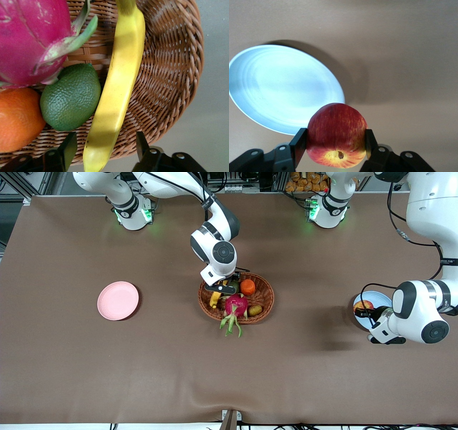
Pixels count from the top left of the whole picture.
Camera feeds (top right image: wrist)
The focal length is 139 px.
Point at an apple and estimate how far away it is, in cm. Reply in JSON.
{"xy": [336, 135], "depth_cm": 13.4}
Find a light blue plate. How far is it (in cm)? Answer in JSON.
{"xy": [282, 89], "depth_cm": 25.6}
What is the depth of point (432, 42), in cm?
19.8
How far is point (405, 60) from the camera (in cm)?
21.6
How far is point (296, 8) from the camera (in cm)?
17.9
